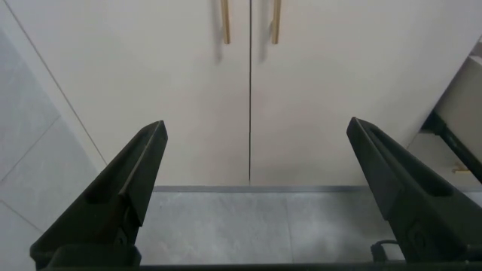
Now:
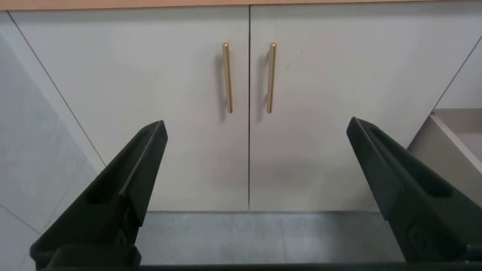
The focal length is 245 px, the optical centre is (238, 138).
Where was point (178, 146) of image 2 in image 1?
[167, 98]
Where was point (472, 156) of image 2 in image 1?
out of view
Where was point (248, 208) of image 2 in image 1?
[249, 183]
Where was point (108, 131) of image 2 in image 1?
[82, 76]
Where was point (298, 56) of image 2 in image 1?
out of view
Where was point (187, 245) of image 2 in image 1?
[180, 226]
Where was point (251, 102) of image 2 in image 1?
[252, 34]
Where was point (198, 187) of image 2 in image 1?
[191, 154]
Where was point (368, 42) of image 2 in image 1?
out of view
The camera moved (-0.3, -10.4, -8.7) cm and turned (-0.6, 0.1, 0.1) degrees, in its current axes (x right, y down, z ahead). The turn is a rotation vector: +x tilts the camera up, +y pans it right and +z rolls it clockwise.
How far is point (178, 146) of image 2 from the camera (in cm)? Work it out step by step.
Same point in image 1: (167, 98)
Lens distortion: small
With the camera's turn undone = (167, 98) rotated by (0.6, -0.1, -0.1) degrees = (166, 95)
Shift in y = 95 - 146 = -51 px
Pixels from centre = 95 - 138 = -43 px
Depth = (focal length × move down - pixels from centre × move ahead) / shift = (245 × (-10.4) - (-43) × (-8.7)) / (-51) = (-2548 - 374.1) / (-51) = -2922.1 / (-51) = 57.3 cm
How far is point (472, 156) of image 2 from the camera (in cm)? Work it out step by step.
Same point in image 1: out of view, so can't triangulate
Depth ≈ 45.9 cm
